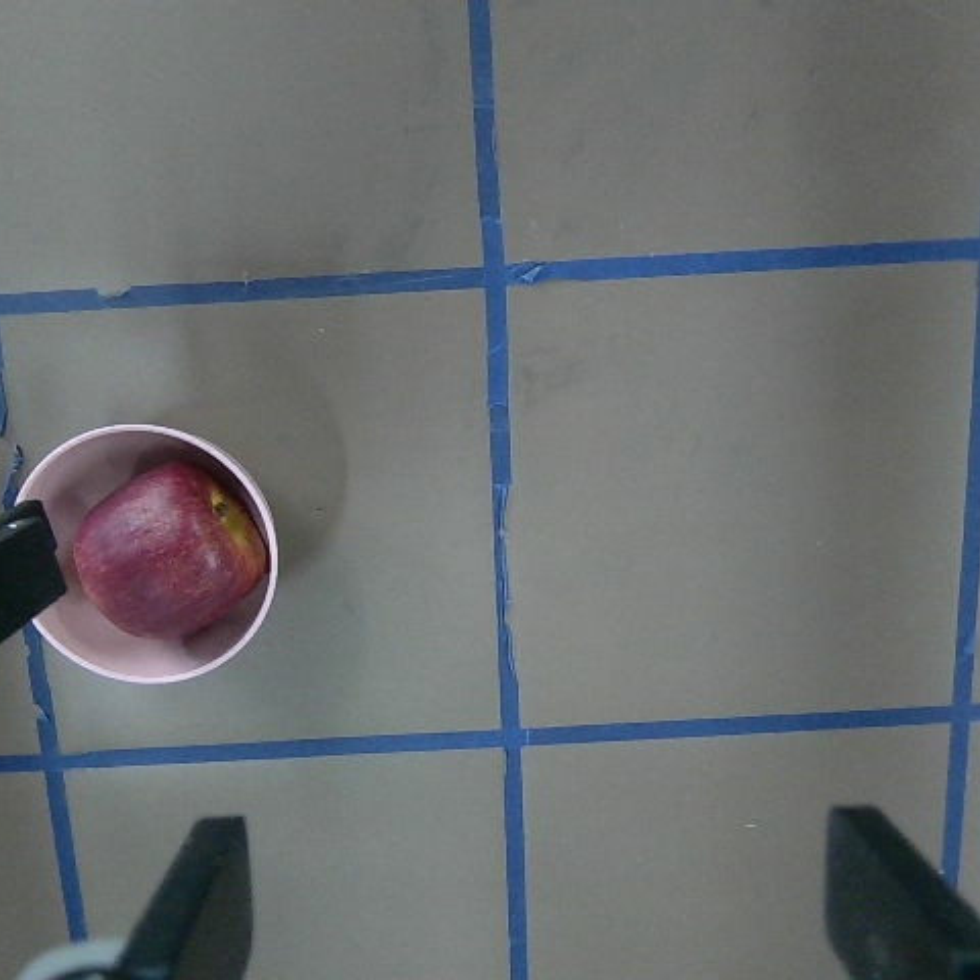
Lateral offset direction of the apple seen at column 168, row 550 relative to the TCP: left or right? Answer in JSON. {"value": "left"}
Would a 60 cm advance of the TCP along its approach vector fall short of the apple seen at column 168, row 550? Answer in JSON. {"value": false}
